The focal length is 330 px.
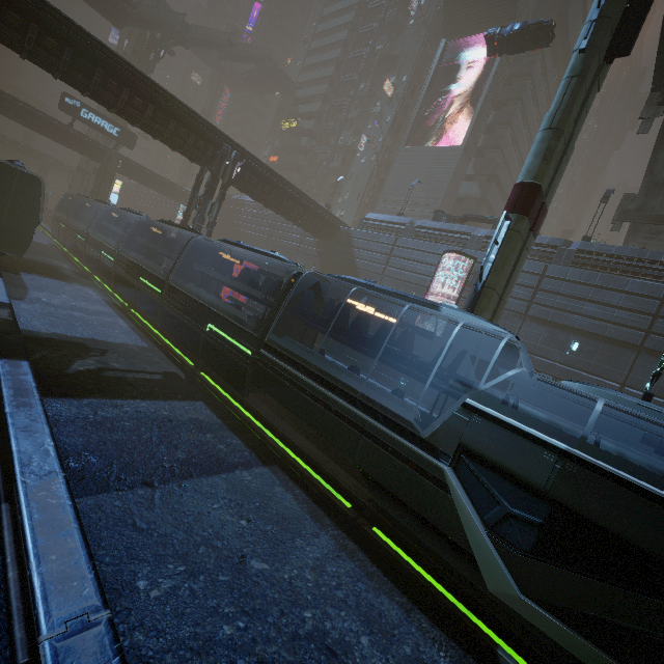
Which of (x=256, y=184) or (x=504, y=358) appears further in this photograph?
(x=256, y=184)

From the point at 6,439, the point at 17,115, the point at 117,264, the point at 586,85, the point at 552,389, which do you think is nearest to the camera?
the point at 6,439

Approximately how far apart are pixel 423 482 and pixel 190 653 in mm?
4818

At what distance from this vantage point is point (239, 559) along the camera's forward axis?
6426 mm

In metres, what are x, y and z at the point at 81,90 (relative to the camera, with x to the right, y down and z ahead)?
(-14.23, -13.70, 18.86)

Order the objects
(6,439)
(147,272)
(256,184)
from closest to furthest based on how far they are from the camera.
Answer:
(6,439)
(147,272)
(256,184)

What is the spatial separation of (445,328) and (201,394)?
1816cm

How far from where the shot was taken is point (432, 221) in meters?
28.8

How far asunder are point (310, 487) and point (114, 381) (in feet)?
25.2

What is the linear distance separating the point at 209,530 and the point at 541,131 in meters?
14.8

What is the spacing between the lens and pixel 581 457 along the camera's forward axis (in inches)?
218

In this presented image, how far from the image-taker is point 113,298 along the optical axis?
23.0m

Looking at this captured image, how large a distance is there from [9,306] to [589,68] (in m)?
21.6

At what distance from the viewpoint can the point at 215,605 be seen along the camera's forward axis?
5.41 metres

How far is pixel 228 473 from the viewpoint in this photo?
8.94 metres

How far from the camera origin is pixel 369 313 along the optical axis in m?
8.98

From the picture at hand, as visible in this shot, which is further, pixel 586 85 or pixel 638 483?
pixel 586 85

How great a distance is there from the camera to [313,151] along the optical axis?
182 ft

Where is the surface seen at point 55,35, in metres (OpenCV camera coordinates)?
(-13.52, -14.48, 16.23)

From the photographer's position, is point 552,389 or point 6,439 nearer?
point 6,439

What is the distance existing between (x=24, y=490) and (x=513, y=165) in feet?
177

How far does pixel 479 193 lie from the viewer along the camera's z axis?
40.2 metres

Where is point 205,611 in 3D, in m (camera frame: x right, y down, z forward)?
(-1.99, 4.42, 5.25)
